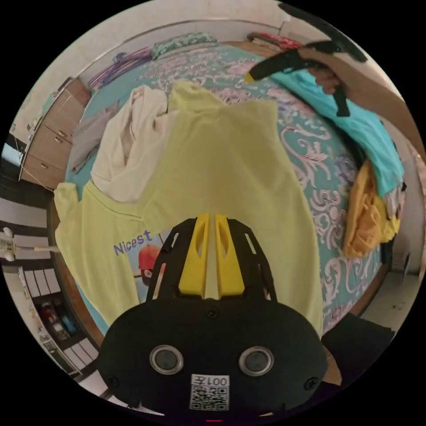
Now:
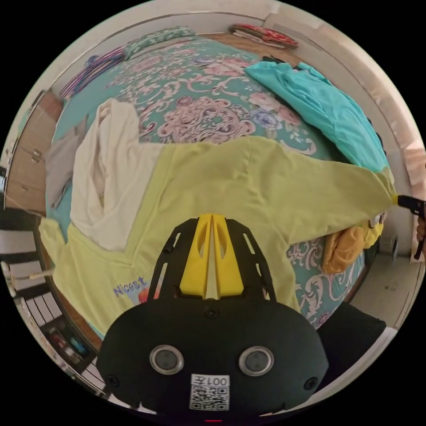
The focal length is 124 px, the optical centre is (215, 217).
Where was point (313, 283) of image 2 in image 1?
[332, 266]
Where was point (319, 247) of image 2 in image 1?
[339, 226]
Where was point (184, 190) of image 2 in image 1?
[206, 150]
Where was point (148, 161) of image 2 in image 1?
[176, 128]
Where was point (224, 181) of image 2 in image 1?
[243, 145]
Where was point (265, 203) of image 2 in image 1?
[282, 167]
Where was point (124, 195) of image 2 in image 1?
[148, 153]
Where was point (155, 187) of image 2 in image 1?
[179, 147]
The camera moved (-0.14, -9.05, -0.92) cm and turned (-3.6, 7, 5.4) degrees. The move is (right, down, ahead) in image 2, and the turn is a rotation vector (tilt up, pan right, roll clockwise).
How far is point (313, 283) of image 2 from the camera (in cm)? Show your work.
In image 1: (332, 266)
Lens distortion: too large to triangulate
Depth ~ 23.0 cm
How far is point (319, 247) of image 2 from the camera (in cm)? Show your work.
In image 1: (339, 226)
Lens distortion: too large to triangulate
Depth ~ 23.9 cm
